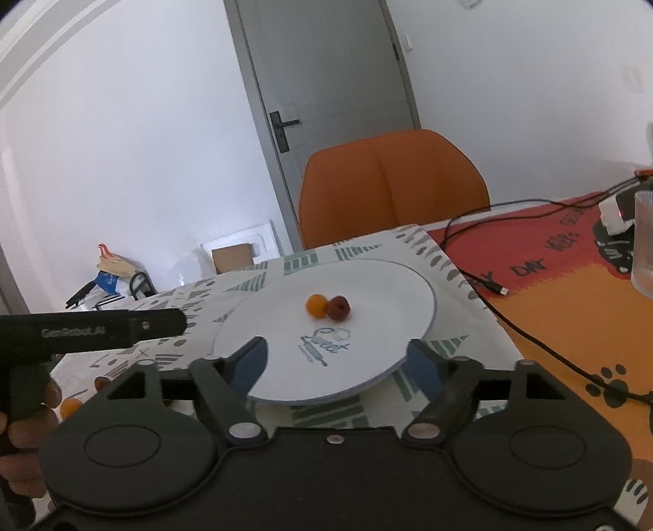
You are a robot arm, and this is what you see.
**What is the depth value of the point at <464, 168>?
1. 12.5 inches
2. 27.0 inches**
2

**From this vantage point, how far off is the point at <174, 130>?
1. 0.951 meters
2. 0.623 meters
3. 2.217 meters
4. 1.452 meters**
4

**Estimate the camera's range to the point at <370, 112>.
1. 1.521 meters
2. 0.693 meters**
1

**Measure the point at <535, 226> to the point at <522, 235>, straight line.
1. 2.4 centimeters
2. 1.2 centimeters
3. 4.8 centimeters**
3

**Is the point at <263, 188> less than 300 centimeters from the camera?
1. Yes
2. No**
1

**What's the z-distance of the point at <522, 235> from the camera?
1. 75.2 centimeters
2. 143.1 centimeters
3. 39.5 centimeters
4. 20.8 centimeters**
3

